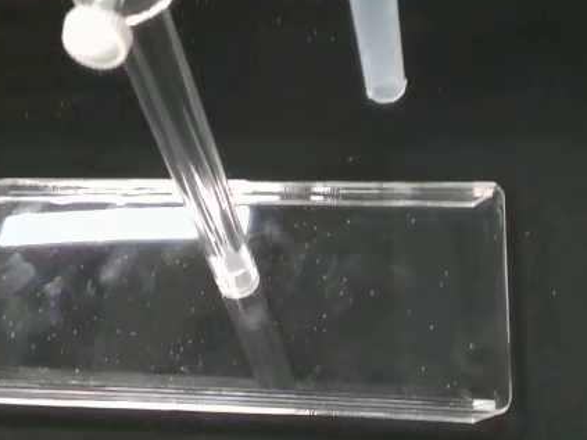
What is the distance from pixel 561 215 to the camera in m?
0.322

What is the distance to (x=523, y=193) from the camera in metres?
0.331

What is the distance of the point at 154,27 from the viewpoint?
20.1cm

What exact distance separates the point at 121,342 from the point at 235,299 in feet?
0.145

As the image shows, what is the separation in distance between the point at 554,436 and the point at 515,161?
0.117m

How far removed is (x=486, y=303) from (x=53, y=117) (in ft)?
0.703

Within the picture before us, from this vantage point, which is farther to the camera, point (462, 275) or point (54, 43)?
point (54, 43)

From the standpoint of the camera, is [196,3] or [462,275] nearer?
[462,275]

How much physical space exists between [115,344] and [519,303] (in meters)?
0.147

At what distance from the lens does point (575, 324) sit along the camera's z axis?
11.60 inches

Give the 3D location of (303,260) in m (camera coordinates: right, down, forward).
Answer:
(0.004, 0.015, 0.323)

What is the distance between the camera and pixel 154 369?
30.4cm

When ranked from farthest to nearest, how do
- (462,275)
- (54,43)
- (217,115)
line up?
(54,43), (217,115), (462,275)

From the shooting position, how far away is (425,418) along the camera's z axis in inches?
11.07

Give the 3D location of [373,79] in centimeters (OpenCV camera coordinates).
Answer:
(2.0, -3.5, 20.9)

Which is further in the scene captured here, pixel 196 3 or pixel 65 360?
pixel 196 3

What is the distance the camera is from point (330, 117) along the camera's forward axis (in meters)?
0.370

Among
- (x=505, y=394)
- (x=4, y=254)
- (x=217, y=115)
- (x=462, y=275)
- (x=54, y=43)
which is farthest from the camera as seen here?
(x=54, y=43)

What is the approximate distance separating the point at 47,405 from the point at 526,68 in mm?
240

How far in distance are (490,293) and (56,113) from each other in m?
0.214

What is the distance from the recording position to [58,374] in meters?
0.309

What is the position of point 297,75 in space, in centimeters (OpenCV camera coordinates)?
(0.2, -6.6, 38.8)

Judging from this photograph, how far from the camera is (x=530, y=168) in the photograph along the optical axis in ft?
1.109
